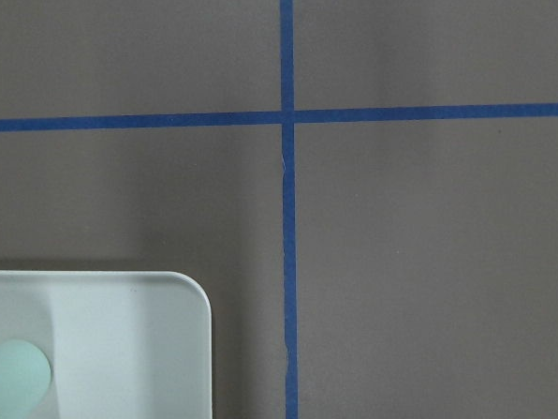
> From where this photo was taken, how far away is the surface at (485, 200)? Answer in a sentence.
The camera is separated from the surface at (485, 200) by 33.5 centimeters.
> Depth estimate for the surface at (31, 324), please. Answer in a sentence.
From where the picture was taken, the surface at (31, 324) is about 36.0 centimeters away.
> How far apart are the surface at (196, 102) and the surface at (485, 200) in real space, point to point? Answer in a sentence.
The Euclidean distance from the surface at (196, 102) to the surface at (485, 200) measures 24.1 centimeters.
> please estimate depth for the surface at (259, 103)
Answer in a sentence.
The distance from the camera to the surface at (259, 103) comes out to 34.2 centimeters.
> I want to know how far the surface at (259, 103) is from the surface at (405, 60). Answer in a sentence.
Between the surface at (259, 103) and the surface at (405, 60), the distance is 11.8 centimeters.
